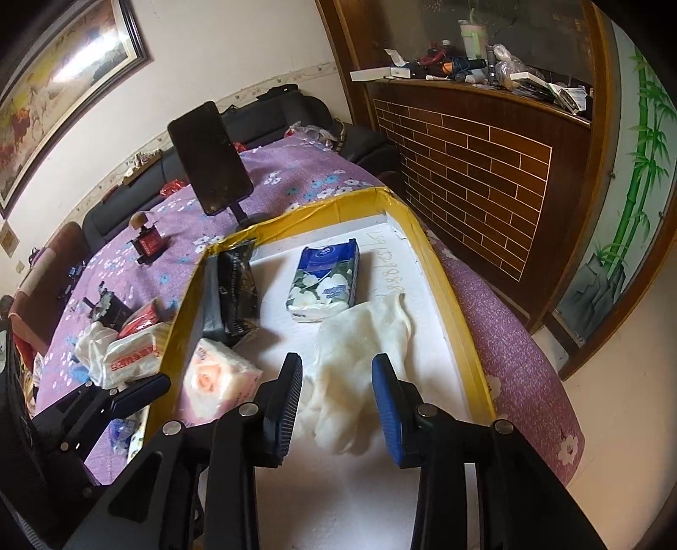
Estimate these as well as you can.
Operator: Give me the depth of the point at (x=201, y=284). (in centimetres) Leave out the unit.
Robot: 26.9
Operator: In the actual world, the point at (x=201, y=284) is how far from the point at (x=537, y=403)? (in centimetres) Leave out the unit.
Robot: 33.5
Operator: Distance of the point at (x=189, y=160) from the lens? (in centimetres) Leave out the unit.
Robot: 28.2
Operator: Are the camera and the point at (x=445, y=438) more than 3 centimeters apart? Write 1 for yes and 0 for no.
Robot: 1
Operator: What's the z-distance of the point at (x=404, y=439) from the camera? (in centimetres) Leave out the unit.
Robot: 6.8
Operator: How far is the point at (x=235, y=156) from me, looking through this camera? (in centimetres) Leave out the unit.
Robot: 30.2
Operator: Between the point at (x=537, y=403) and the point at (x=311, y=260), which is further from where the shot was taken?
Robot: point at (x=311, y=260)
